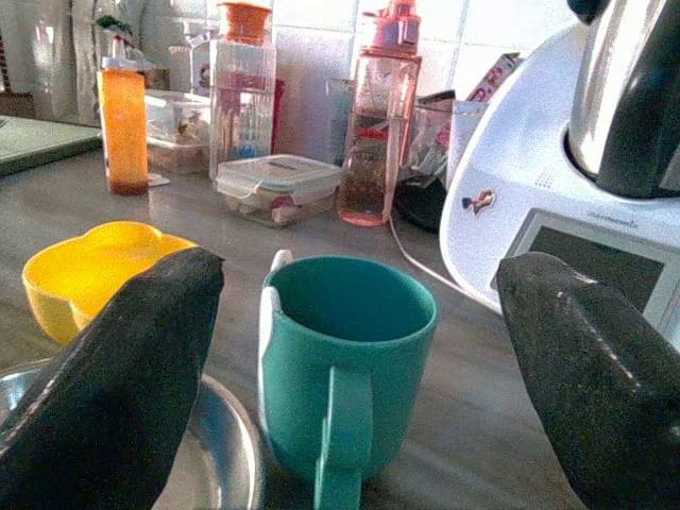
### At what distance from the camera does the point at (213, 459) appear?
18.9 cm

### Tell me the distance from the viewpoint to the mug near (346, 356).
16.2 cm

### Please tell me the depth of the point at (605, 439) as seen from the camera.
6.4 cm

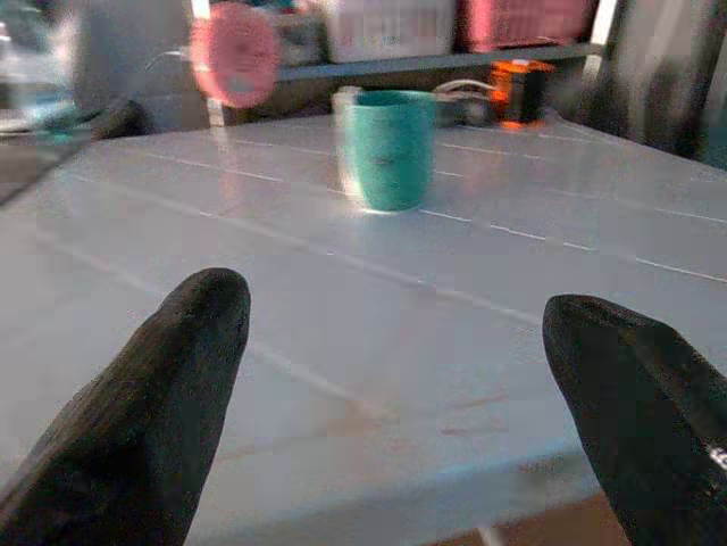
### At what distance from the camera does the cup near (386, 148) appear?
37.6 cm

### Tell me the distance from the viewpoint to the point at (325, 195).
46.6 cm

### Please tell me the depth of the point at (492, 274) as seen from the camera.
31.3 cm

